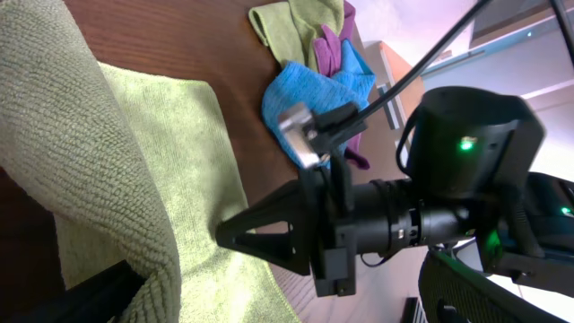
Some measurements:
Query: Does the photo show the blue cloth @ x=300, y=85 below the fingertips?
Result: no
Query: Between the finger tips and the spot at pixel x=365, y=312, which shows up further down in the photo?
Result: the spot at pixel x=365, y=312
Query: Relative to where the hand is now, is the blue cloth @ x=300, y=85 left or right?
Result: right
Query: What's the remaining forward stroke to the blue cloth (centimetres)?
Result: about 35 cm
